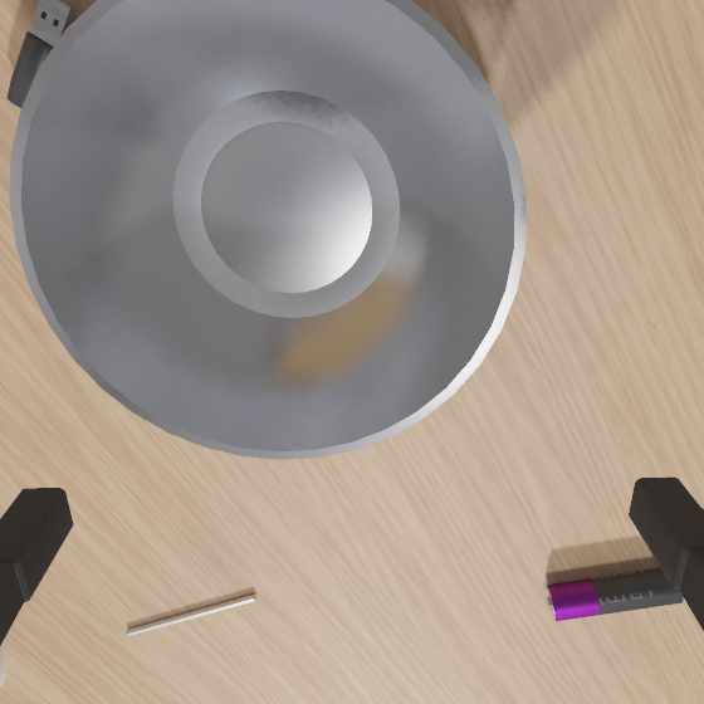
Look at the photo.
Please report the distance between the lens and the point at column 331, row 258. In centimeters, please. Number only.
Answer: 20.9
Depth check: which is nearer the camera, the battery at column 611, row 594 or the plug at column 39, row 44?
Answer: plug
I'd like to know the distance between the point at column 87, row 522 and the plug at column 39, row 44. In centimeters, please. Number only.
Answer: 18.1
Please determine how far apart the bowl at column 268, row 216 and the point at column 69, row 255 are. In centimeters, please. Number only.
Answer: 6.0
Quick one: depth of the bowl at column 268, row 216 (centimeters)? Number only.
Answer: 20.4
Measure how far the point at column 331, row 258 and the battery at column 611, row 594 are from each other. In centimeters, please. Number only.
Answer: 17.5
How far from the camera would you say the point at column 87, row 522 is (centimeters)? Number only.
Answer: 26.7
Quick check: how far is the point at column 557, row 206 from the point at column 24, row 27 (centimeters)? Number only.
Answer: 16.8
